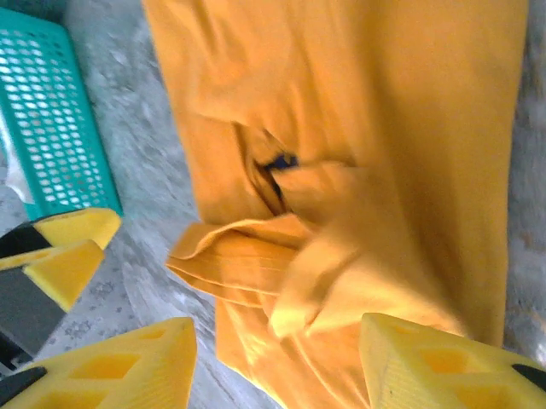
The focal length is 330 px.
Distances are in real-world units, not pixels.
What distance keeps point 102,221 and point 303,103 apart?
0.653ft

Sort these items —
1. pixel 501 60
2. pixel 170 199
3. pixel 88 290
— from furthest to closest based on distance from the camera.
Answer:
pixel 88 290
pixel 170 199
pixel 501 60

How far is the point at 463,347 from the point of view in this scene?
68 millimetres

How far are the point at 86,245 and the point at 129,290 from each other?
0.48 metres

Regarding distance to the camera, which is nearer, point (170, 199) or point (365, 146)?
point (365, 146)

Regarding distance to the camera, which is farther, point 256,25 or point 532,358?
point 256,25

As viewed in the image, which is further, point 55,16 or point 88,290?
point 88,290

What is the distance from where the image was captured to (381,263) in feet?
0.44

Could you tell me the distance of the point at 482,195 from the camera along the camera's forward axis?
0.404 feet

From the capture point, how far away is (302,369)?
214 millimetres

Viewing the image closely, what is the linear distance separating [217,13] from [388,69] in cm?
11.6

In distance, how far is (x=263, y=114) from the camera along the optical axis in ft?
0.58

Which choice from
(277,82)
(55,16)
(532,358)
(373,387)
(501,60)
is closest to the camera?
(373,387)

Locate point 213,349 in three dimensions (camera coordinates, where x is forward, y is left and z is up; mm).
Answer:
(396, 72, -173)

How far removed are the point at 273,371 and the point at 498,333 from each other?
0.515 feet

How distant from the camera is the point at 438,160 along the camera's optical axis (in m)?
0.13

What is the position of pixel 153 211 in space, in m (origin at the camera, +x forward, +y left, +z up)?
(0.409, 0.149, -0.008)

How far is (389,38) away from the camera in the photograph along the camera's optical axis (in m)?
0.13

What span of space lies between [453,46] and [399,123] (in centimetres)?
3.3

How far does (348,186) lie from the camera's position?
15.4 cm

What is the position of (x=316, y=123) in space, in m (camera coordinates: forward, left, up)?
(0.162, -0.021, 0.039)

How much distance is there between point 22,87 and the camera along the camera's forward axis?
402 millimetres

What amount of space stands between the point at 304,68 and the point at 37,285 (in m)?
0.18
